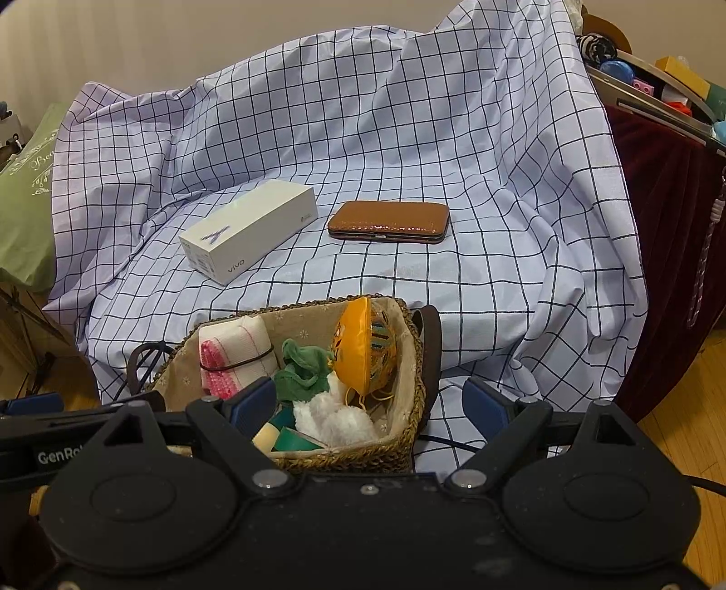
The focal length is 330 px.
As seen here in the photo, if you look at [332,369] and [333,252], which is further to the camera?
[333,252]

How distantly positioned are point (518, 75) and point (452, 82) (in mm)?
124

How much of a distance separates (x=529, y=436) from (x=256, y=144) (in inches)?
27.06

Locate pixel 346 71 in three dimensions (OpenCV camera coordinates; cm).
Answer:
(-4.7, -42.5, 53.2)

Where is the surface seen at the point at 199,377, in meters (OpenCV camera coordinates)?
(-0.181, 0.084, 0.317)

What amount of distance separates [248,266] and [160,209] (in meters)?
0.317

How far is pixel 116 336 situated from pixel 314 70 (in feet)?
1.868

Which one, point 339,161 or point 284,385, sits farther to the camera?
point 339,161

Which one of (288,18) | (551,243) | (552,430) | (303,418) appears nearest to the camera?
(552,430)

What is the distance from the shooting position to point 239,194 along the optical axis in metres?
0.600

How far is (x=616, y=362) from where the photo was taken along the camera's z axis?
1.034 feet

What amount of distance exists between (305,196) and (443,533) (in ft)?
1.540

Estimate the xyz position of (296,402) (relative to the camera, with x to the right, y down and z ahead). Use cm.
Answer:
(-6.6, 9.2, 28.4)

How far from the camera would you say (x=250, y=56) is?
0.529 metres

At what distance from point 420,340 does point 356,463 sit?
0.380ft

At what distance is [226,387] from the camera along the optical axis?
0.304 m

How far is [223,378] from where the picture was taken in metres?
0.301

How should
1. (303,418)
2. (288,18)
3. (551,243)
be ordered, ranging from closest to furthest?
1. (303,418)
2. (551,243)
3. (288,18)

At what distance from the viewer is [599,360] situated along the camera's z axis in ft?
1.057

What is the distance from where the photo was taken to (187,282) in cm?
41.4

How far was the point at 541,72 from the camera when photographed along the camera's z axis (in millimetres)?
374

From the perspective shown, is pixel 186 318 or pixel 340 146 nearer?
pixel 186 318

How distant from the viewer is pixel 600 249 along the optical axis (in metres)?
0.309
